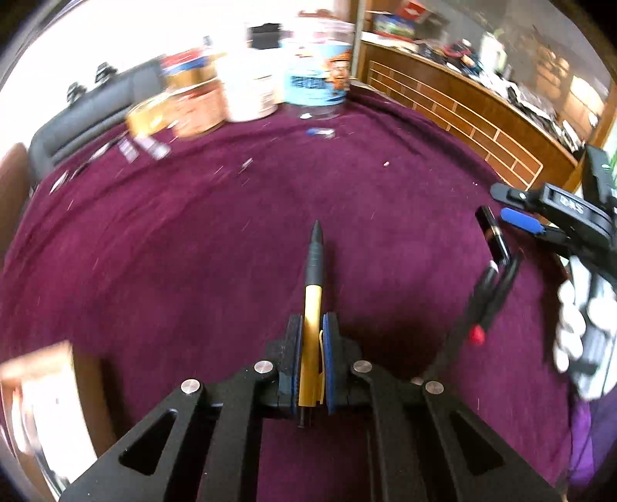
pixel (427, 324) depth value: 0.159 m
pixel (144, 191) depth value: 0.225 m
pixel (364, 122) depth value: 0.312 m
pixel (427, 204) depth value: 0.226 m
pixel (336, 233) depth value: 0.199 m
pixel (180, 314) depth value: 0.155 m
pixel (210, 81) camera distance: 0.242 m
